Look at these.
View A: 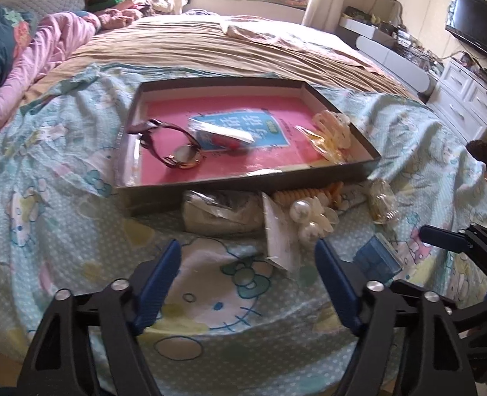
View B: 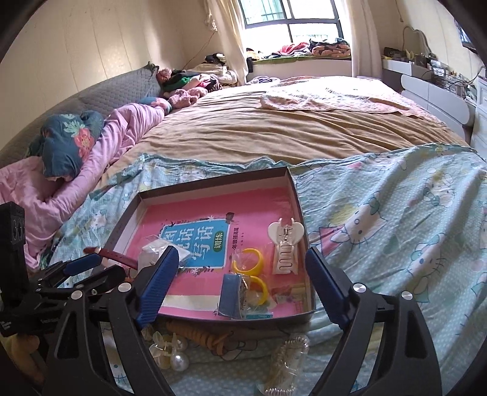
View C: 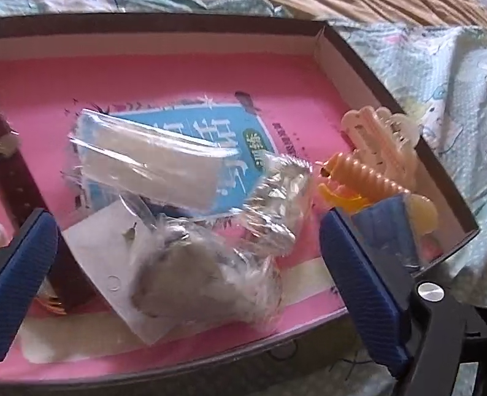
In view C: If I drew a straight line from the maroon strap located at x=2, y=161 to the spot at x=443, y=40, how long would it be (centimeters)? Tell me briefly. Roughly 52.2 centimetres in a straight line.
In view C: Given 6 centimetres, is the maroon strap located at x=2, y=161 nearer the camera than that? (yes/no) No
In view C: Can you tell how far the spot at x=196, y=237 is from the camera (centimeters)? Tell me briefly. 14.0 centimetres, roughly.
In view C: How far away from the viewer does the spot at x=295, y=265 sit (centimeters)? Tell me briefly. Estimated at 20.8 centimetres.
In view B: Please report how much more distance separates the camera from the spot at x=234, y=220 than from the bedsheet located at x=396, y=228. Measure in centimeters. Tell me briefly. 10.1 centimetres farther.
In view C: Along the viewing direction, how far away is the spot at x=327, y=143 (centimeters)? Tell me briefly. Around 26.9 centimetres.
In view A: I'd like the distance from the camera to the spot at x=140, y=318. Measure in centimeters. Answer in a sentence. Its depth is about 6.4 centimetres.
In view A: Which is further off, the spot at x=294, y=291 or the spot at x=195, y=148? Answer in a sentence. My answer is the spot at x=195, y=148.
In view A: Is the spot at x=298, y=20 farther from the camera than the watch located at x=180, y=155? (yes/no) Yes
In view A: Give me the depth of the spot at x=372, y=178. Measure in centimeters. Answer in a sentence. I'd estimate 26.8 centimetres.
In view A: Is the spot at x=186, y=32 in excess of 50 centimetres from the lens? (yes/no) Yes
